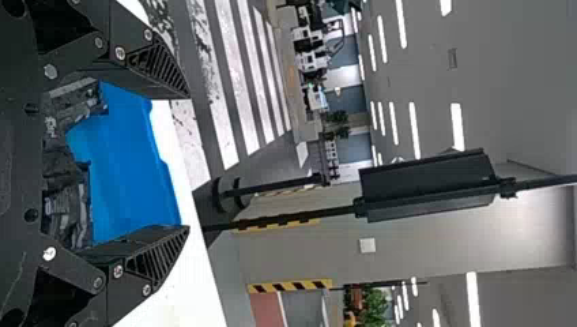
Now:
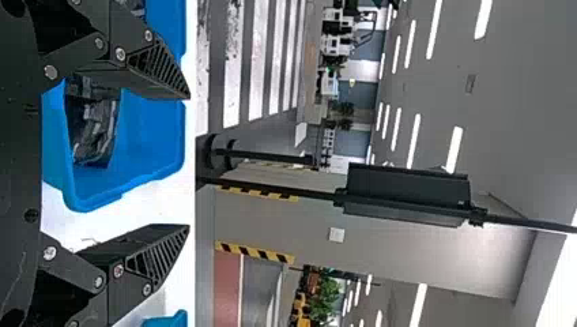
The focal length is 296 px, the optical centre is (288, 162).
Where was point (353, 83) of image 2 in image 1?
[339, 91]
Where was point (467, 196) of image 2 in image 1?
[489, 170]
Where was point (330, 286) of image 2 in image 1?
[376, 297]
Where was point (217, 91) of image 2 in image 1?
[209, 136]
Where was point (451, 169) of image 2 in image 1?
[461, 147]
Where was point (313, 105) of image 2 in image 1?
[307, 123]
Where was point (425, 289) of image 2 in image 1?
[474, 277]
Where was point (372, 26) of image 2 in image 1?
[341, 33]
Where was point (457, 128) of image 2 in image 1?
[454, 105]
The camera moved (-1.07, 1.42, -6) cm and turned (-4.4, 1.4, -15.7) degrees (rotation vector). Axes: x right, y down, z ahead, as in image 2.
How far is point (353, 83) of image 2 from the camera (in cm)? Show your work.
In image 1: (339, 91)
Lens distortion: small
Corrected for the turn = (339, 91) rotated by (4.4, -1.4, 15.7) degrees = (353, 83)
Shift in x = 353 - 353 = 0 px, too small to triangulate
Depth ≈ 1263.3 cm
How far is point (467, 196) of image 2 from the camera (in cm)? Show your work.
In image 1: (489, 170)
Lens distortion: small
Corrected for the turn = (489, 170) rotated by (4.4, -1.4, 15.7) degrees = (471, 200)
Shift in x = 471 - 467 = 4 px, too small to triangulate
Depth ≈ 169.7 cm
